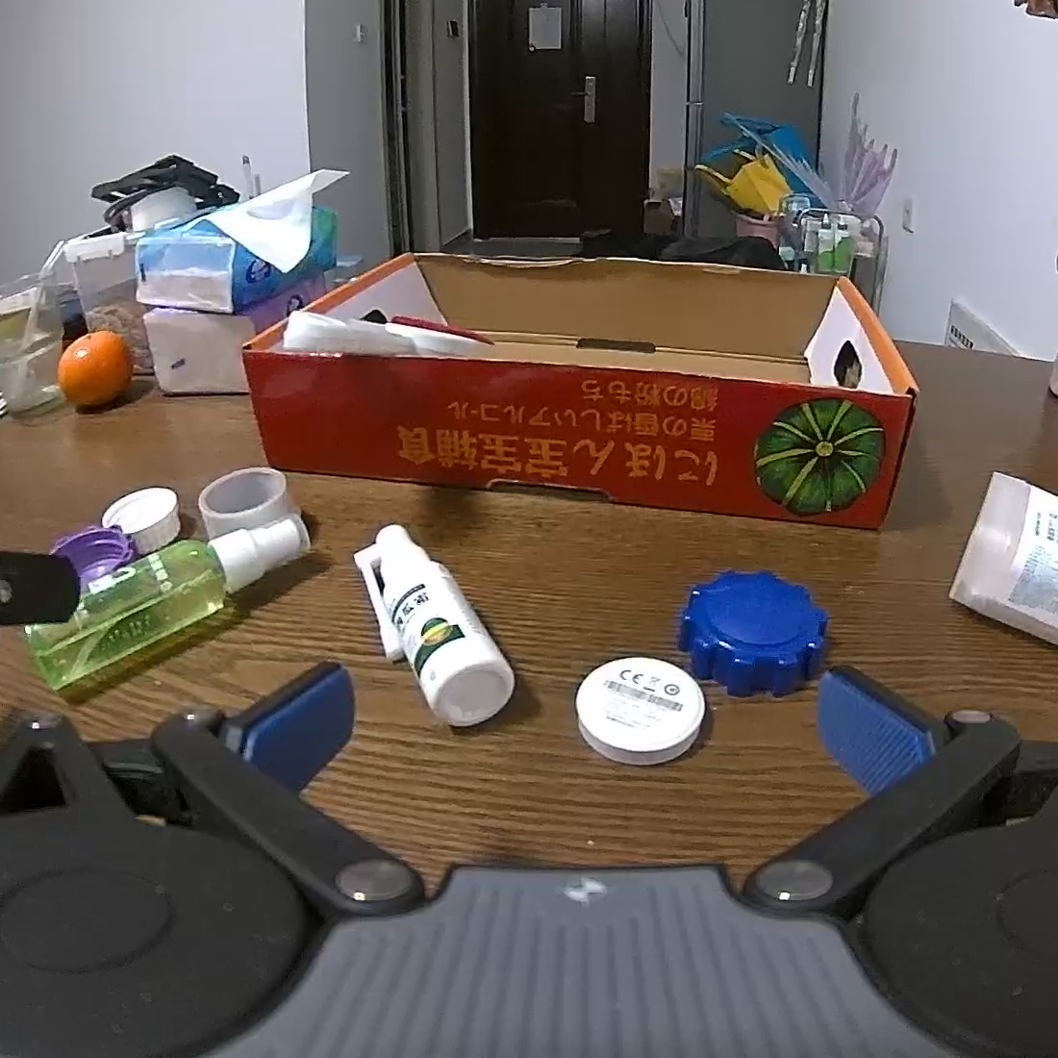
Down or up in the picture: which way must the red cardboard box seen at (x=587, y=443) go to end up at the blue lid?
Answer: Down
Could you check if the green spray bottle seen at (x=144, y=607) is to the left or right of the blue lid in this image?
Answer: Left
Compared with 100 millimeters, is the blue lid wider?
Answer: No
